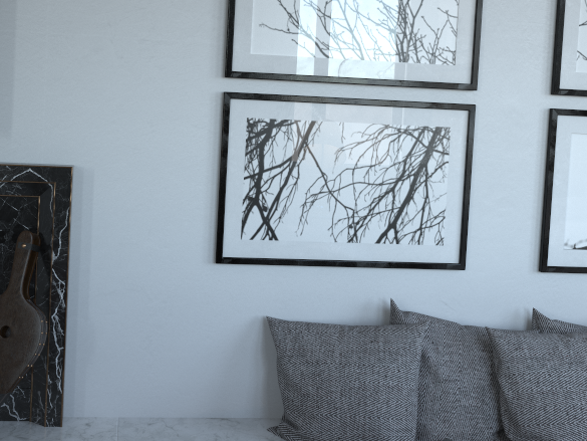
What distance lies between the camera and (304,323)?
2.74m

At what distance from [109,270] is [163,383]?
15.2 inches

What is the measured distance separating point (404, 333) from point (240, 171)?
68cm

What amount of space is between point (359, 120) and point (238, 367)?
85cm

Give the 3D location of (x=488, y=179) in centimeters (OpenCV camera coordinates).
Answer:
(61, -13, 285)

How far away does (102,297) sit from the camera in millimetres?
2693

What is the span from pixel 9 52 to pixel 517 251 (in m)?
1.69

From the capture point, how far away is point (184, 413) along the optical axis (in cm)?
279

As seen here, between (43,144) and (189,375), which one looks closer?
(43,144)

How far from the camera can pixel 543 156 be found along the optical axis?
2871mm

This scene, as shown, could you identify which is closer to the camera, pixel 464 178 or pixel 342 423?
pixel 342 423

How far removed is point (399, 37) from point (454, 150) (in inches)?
15.4

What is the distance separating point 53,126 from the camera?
102 inches

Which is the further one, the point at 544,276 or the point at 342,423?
the point at 544,276

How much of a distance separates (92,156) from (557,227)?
1.48 m

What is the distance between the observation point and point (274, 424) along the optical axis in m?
2.79

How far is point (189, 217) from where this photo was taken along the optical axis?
8.87 feet

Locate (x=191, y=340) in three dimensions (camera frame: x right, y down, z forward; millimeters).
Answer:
(-315, 364, 2759)

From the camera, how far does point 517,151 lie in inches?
112

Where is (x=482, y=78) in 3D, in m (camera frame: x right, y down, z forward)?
(0.59, -0.44, 2.80)

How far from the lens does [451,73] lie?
2.76 meters
